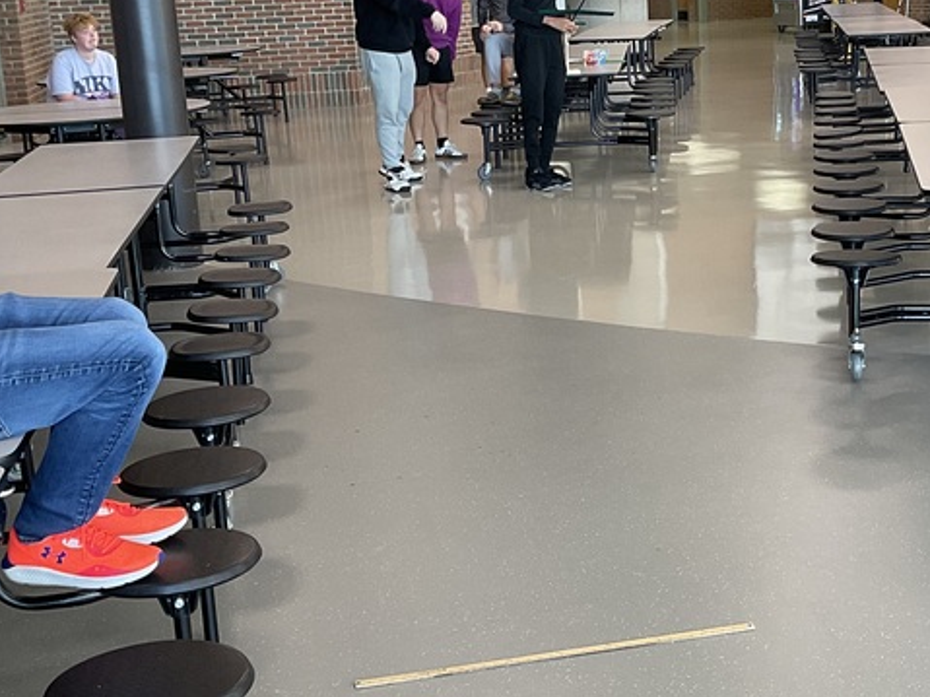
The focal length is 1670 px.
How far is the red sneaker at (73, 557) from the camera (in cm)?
313.5
